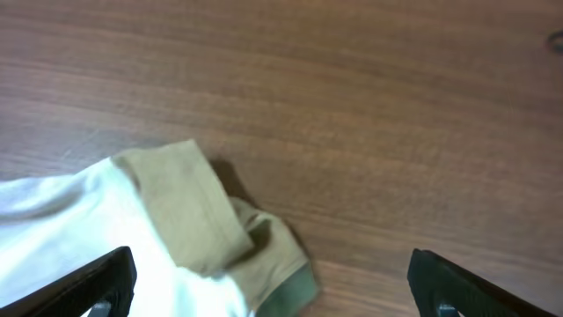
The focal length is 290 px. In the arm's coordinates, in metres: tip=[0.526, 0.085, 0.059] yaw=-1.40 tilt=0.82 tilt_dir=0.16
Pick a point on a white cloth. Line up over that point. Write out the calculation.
White cloth: pixel (73, 216)
Where the gripper would land: (277, 267)
Error right in the image ≈ -0.122 m
Error up in the image ≈ 0.026 m
Image right, in the arm's axes = (cos(yaw), sin(yaw)) = (cos(-1.40), sin(-1.40)) = (0.170, -0.985)
Image up, in the arm's axes = (-sin(yaw), cos(yaw)) = (0.985, 0.170)
Move = error right × image right + error up × image up = -0.122 × (0.170, -0.985) + 0.026 × (0.985, 0.170) = (0.005, 0.125) m
New position = tip + move = (0.526, 0.085) + (0.005, 0.125) = (0.531, 0.210) m
Distance to move = √(0.005² + 0.125²) = 0.125 m
Lined up already (within 0.02 m)? 0.125 ≥ 0.02, so no
